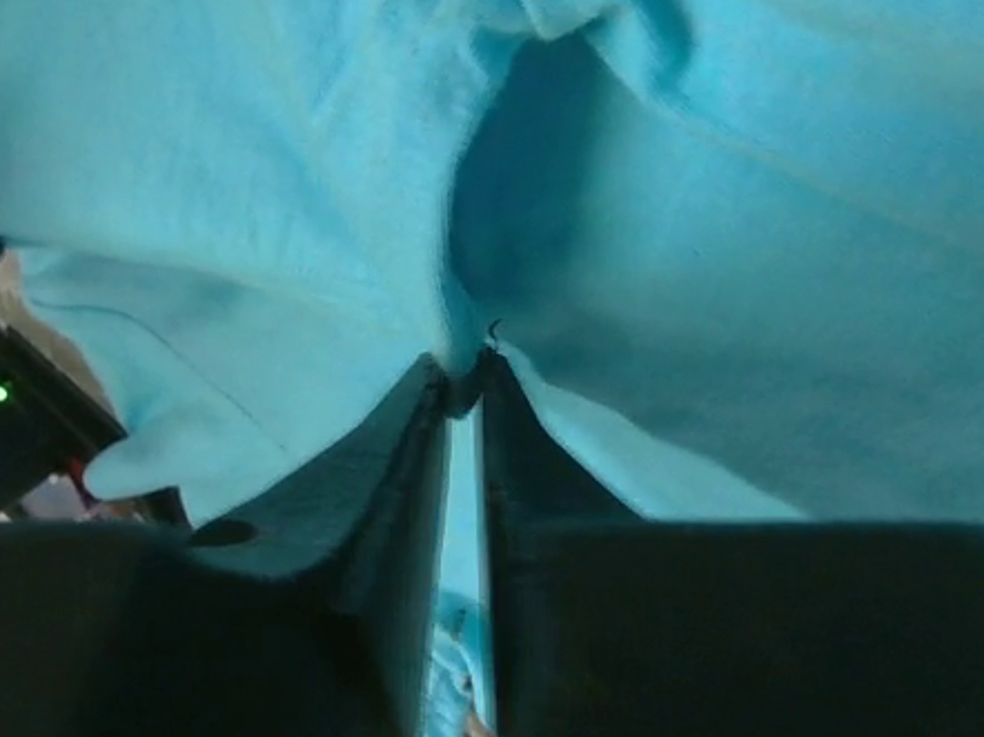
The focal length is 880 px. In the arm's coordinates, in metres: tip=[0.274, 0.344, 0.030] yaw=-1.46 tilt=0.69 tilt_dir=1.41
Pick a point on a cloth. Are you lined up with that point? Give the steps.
Cloth: at (740, 65)
Going straight down, the gripper lands at: (498, 339)
Offset right in the picture ~ 0.034 m
Offset up in the picture ~ 0.064 m
Picture right, in the arm's axes = (cos(yaw), sin(yaw)) = (cos(-1.46), sin(-1.46)) = (0.111, -0.994)
Picture up, in the arm's axes = (-sin(yaw), cos(yaw)) = (0.994, 0.111)
Move = offset right * picture right + offset up * picture up = 0.034 * (0.111, -0.994) + 0.064 * (0.994, 0.111) = (0.067, -0.027) m
New position = tip + move = (0.274, 0.344) + (0.067, -0.027) = (0.341, 0.317) m
Length of the move = sqrt(0.067**2 + (-0.027)**2) = 0.072 m
Lined up (within 0.02 m)? 0.072 >= 0.02, so no
